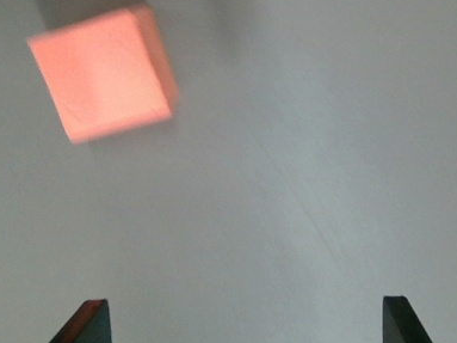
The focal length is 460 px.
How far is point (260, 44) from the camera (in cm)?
32.3
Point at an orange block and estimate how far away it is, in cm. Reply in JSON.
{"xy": [105, 72], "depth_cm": 26.5}
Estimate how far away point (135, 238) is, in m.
0.36
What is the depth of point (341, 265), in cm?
39.1
